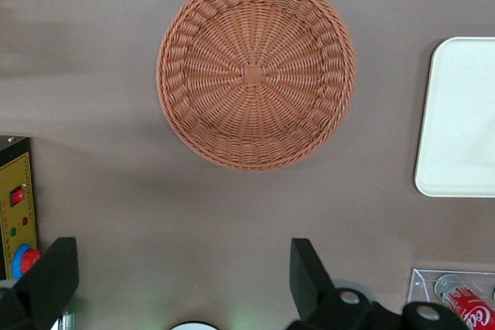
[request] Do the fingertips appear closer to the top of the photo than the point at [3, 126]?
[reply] no
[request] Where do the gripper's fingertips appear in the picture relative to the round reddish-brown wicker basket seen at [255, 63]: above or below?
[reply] below
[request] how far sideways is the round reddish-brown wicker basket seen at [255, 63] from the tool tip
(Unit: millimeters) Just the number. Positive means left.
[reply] -80
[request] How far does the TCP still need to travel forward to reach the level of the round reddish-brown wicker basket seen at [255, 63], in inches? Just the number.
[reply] 16.8
